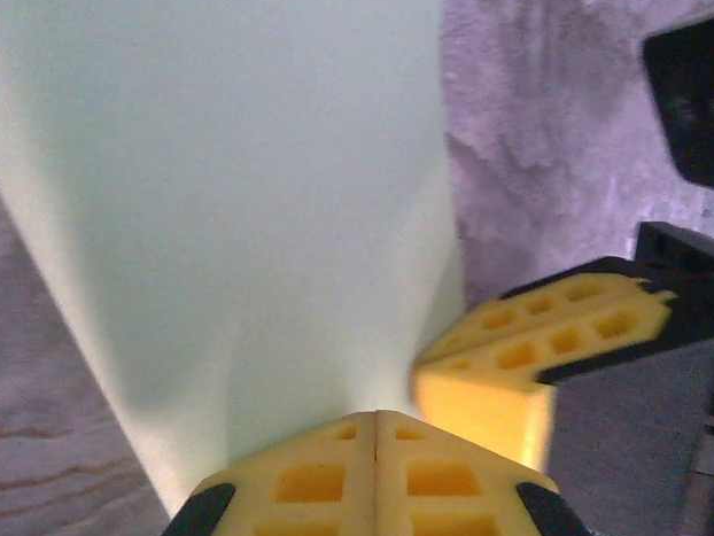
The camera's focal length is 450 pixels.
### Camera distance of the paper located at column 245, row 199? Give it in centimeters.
8.0 cm

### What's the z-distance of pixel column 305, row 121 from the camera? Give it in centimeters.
8.6 cm

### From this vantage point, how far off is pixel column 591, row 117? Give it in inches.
7.4 in

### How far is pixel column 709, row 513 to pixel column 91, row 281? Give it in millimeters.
141 mm

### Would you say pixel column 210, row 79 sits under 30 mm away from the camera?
No

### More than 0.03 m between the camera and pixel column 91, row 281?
Yes

